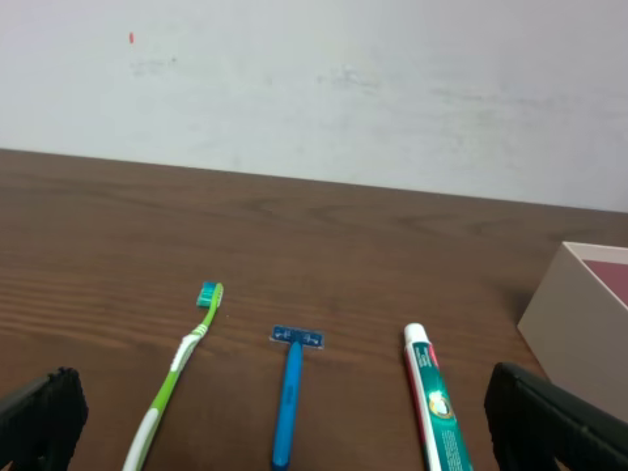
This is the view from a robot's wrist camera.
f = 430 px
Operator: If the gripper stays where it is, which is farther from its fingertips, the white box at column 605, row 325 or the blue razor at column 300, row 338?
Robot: the white box
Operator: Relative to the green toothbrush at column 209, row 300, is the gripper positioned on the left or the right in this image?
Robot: right
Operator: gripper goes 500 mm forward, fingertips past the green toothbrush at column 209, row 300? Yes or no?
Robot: yes
